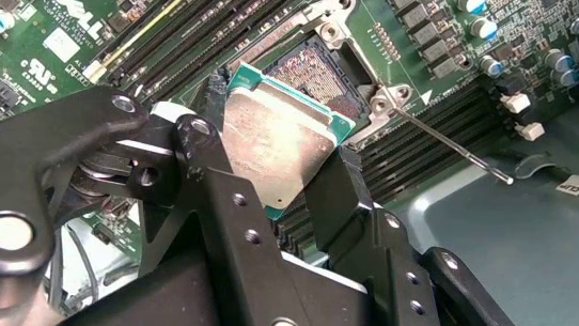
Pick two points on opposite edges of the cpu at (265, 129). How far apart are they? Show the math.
Physical span ≈ 4.2 cm
Edges: (226, 95), (315, 173)
Span in pixels = sqrt((315 - 226)^2 + (173 - 95)^2) = 118 px
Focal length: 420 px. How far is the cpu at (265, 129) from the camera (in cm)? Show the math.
Distance = focal length * physical span / span in pixels = 420 * 4.2 / 118 = 14.9 cm
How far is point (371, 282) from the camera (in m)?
0.098
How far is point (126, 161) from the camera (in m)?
0.107
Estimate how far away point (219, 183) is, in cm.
9.2
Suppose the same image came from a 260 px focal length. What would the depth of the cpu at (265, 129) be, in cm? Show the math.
Distance = focal length * physical span / span in pixels = 260 * 4.2 / 118 = 9.3 cm
